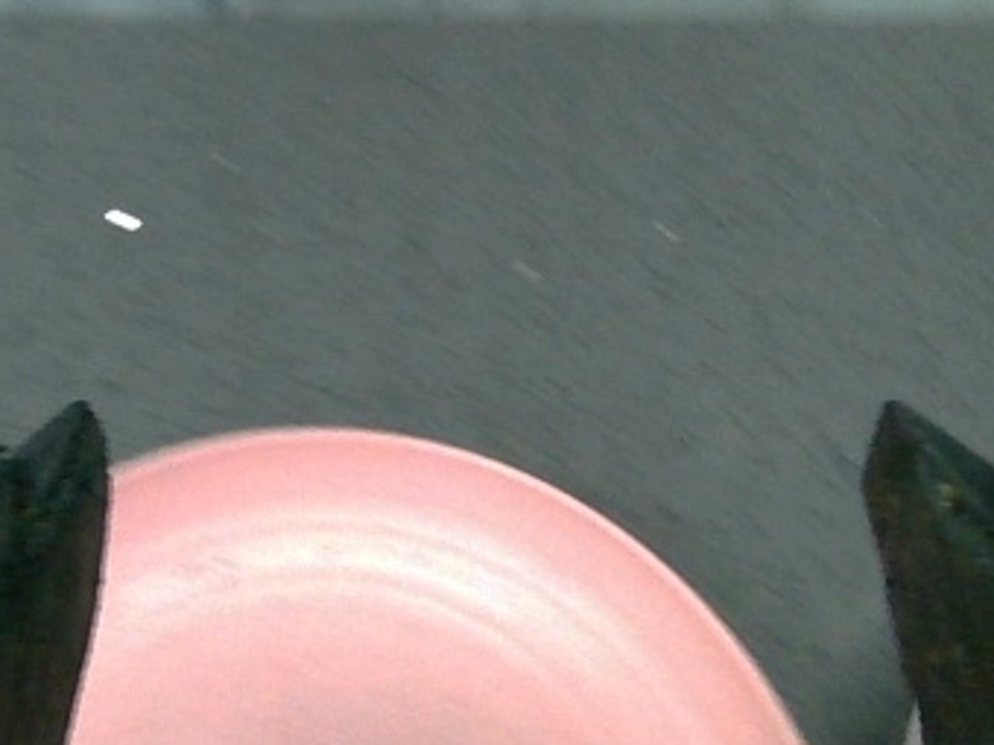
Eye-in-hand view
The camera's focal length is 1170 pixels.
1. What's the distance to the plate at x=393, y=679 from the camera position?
28.3 cm
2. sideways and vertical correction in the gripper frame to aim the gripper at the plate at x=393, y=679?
0.2 cm left, 16.9 cm down
